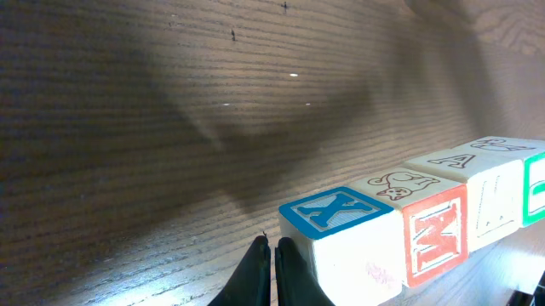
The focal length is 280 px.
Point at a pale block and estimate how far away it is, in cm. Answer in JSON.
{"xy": [343, 228], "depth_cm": 8.1}
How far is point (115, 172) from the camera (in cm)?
9.7
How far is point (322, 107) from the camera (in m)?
0.161
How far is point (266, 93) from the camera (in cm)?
13.6
